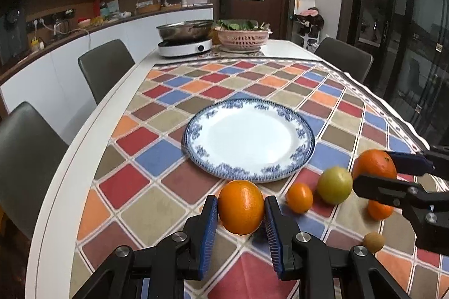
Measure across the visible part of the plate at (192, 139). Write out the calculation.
Real span ≈ 21.5 cm
Edges: (184, 132), (314, 147)
Span in the image = √((314 − 184)² + (147 − 132)²) = 131 px
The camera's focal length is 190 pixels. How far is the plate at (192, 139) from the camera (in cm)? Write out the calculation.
Distance from the camera = focal length × real span ÷ span in the image = 190 × 21.5 ÷ 131 = 31.2 cm
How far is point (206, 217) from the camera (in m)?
0.10
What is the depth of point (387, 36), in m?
1.05
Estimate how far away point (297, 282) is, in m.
0.16
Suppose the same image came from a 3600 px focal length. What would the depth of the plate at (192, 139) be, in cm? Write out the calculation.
Distance from the camera = focal length × real span ÷ span in the image = 3600 × 21.5 ÷ 131 = 590.8 cm
